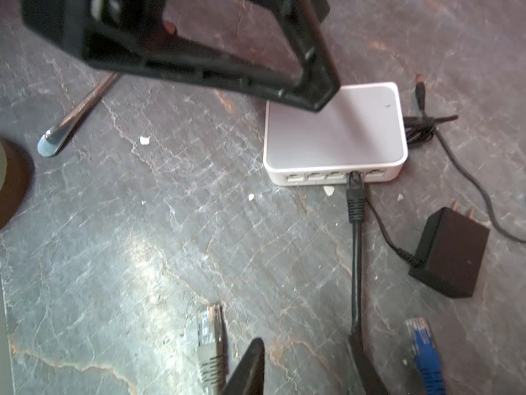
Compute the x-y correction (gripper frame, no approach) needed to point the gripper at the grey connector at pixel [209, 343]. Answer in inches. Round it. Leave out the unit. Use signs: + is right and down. -2, 2
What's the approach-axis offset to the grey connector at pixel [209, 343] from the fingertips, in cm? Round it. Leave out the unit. 4
